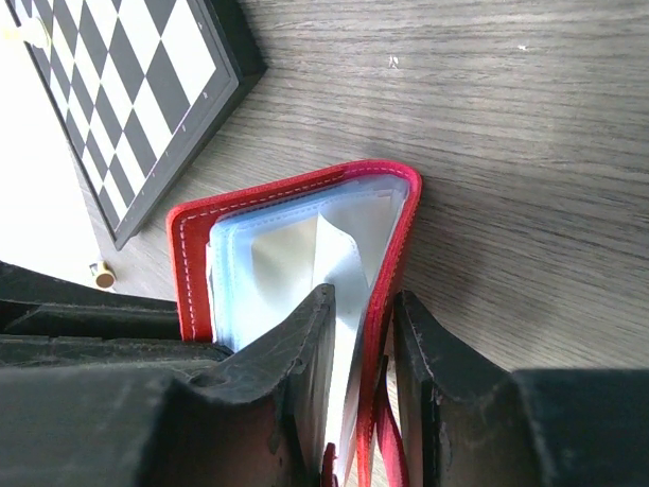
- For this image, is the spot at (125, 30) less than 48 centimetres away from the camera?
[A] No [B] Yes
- B
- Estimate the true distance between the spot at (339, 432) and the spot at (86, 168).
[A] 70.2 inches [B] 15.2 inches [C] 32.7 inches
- B
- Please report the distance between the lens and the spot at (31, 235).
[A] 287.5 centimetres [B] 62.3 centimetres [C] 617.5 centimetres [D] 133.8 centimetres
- B
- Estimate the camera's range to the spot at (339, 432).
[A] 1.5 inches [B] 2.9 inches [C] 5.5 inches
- C
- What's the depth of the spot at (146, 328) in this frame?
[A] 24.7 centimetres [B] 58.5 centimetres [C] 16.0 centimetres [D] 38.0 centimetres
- C
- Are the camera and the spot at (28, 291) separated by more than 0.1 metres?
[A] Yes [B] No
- A
